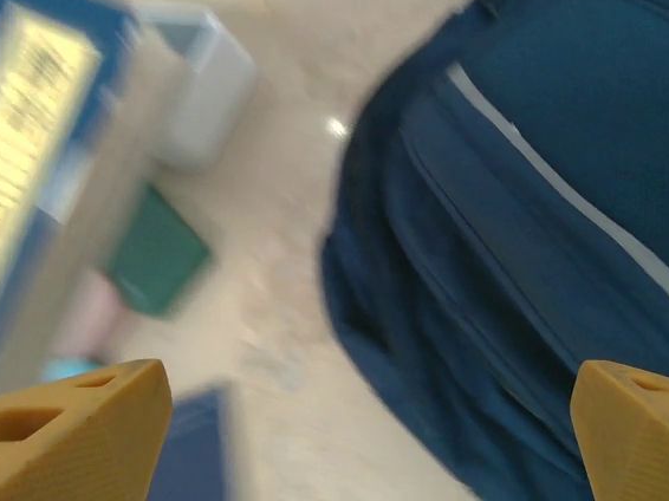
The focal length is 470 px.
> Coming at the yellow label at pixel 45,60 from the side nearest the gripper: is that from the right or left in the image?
right
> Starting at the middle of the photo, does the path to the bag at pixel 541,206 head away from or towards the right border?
towards
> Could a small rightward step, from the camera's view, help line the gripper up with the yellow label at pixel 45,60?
no
